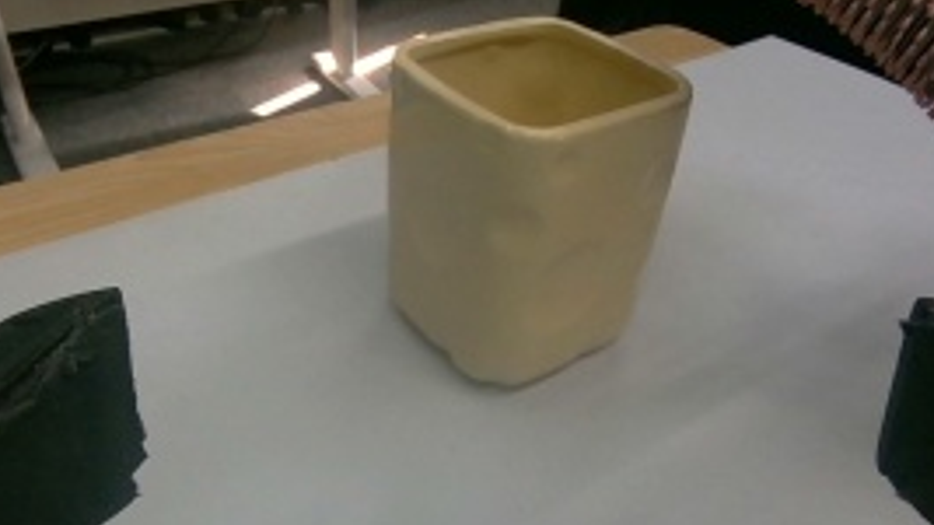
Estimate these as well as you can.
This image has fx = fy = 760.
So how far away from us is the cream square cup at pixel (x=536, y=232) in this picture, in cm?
~23.9 cm
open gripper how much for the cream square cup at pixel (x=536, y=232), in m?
~0.097 m
